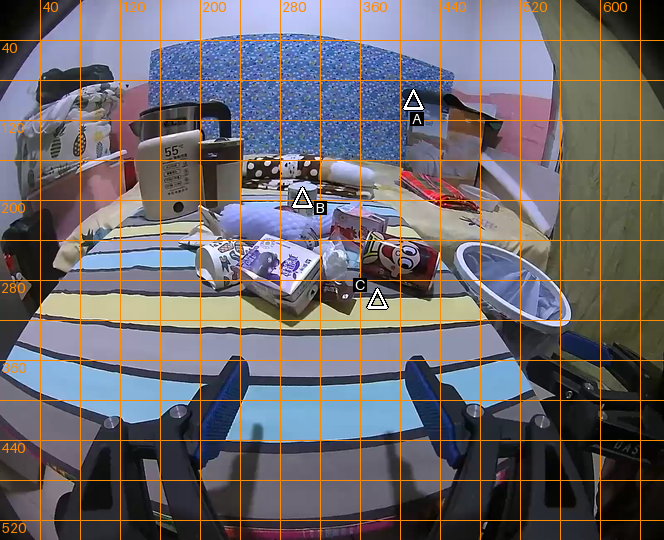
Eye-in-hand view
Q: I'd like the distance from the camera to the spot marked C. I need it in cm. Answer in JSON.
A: {"estimate_cm": 27.1}
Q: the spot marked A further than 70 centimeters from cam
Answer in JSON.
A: {"estimate": true}
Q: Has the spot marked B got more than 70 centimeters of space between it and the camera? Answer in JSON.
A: {"estimate": false}
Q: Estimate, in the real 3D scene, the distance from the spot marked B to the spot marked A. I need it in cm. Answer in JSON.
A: {"estimate_cm": 135.4}
